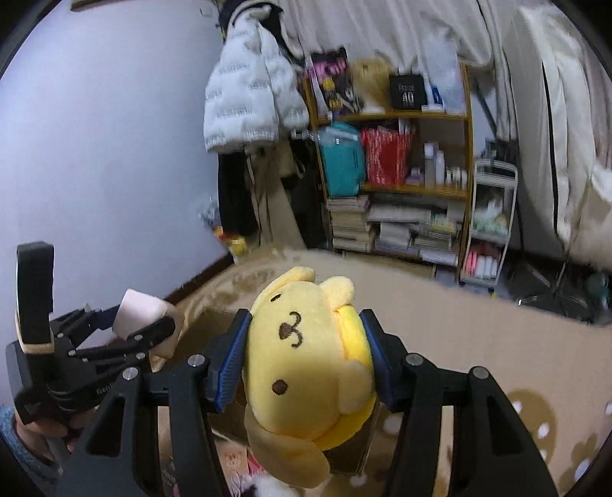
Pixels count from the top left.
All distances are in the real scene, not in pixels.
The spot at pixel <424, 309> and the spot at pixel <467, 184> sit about 28.5 inches from each other.
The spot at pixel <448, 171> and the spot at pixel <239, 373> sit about 43.0 inches from each other.
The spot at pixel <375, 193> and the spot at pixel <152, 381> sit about 43.6 inches from each other.
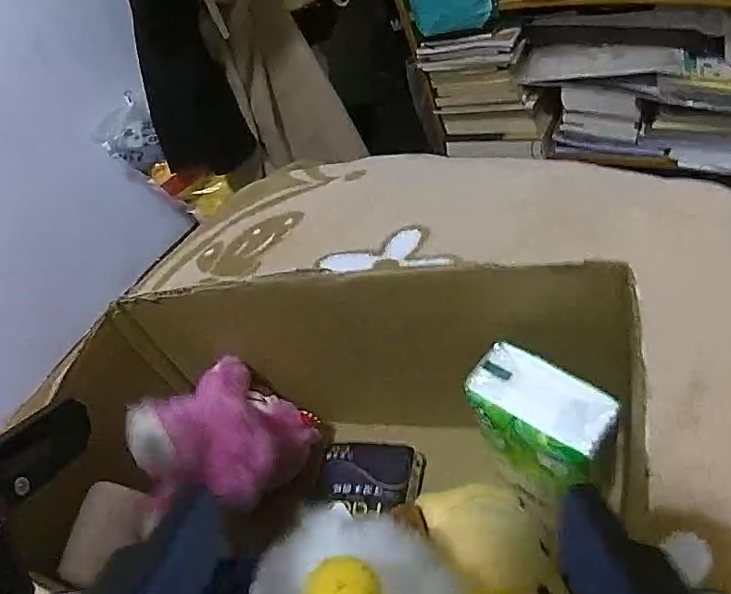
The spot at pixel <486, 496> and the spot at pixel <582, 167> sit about 13.4 inches from each other.
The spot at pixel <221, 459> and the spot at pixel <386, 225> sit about 10.7 inches from each other.
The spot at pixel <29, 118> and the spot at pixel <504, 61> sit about 37.8 inches from each other.
